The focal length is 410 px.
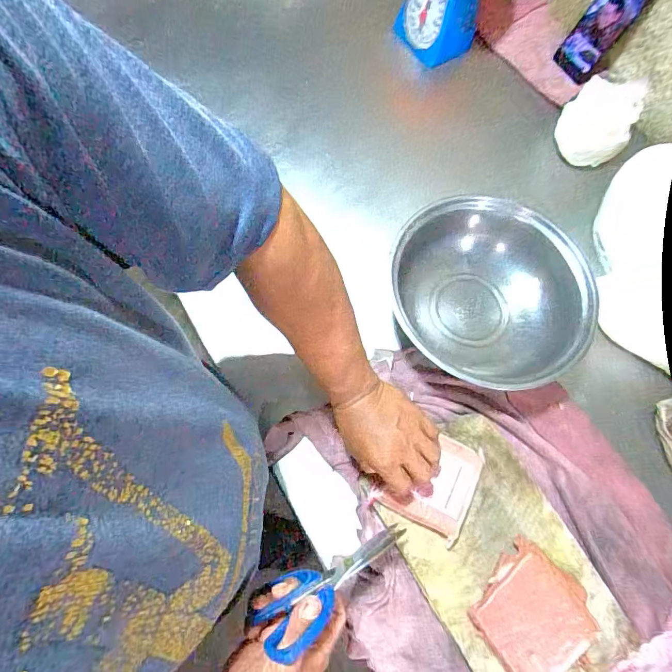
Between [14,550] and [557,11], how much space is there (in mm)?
1071

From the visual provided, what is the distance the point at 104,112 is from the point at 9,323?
100 millimetres

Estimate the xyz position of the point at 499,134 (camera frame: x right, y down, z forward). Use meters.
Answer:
(0.322, -0.397, 0.814)

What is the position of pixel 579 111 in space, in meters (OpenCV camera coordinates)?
(0.415, -0.381, 0.703)

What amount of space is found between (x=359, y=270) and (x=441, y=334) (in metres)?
0.440

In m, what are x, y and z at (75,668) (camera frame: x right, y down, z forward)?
(-0.122, 0.156, 0.194)

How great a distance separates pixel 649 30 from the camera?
2.223 ft

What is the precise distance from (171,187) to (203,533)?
217 millimetres

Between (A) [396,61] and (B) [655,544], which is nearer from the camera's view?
(B) [655,544]

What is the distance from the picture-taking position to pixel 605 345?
0.607 m

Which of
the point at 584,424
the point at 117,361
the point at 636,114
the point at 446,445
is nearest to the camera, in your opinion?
the point at 117,361

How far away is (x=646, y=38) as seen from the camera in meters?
0.685

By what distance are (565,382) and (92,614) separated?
1.945 feet

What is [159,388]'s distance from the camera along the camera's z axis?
231 mm

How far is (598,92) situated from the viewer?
67.9 cm

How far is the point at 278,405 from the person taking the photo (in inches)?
21.82

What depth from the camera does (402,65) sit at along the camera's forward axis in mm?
822

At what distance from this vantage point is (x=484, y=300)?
632 millimetres

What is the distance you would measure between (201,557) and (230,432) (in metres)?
0.086

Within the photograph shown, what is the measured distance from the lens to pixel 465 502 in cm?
49.0

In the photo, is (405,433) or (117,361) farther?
(405,433)

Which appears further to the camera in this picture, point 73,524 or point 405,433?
point 405,433

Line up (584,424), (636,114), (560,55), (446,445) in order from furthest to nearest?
(560,55) > (636,114) > (584,424) > (446,445)
